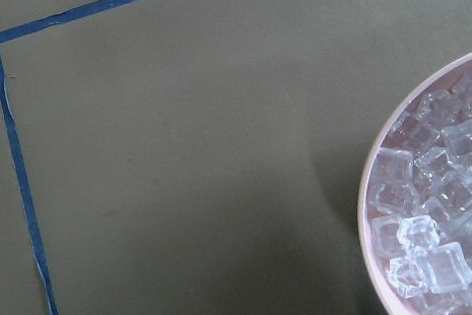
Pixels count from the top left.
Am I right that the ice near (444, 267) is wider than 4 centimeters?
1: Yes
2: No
2
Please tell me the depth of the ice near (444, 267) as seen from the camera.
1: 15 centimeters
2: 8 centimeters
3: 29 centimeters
3
